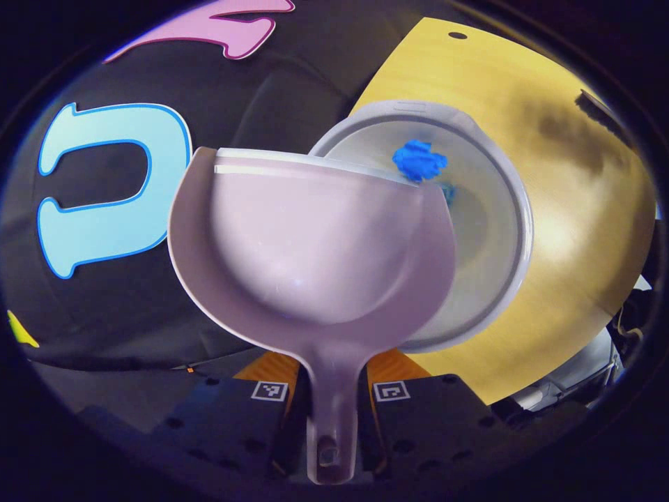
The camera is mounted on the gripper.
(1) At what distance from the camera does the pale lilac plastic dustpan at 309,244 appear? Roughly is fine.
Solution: The z-distance from the camera to the pale lilac plastic dustpan at 309,244 is 153 millimetres.
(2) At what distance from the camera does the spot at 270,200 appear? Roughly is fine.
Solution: The z-distance from the camera to the spot at 270,200 is 150 millimetres.
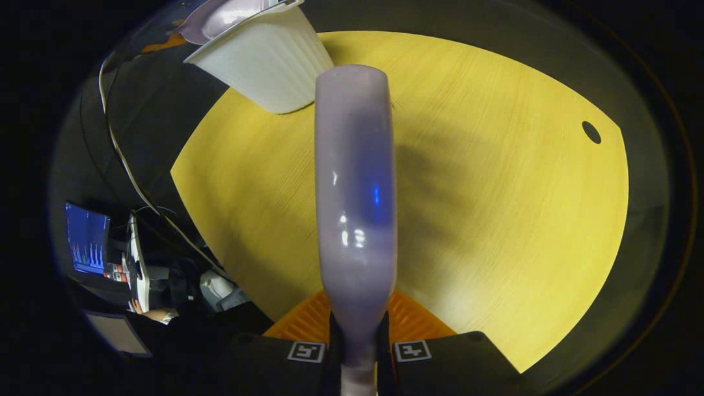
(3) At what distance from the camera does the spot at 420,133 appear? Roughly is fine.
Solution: The z-distance from the camera to the spot at 420,133 is 208 millimetres.
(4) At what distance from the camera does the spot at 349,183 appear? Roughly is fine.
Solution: The z-distance from the camera to the spot at 349,183 is 84 millimetres.
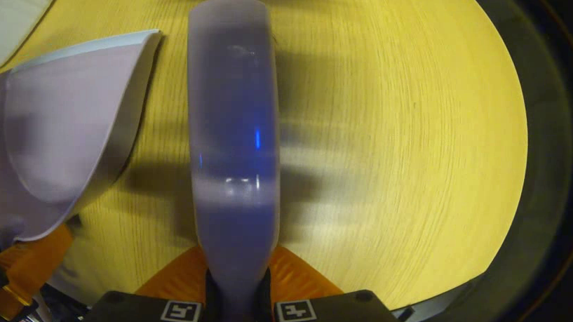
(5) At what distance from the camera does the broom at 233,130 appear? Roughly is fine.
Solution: The z-distance from the camera to the broom at 233,130 is 79 millimetres.
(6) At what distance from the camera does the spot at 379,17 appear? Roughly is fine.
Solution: The z-distance from the camera to the spot at 379,17 is 124 millimetres.
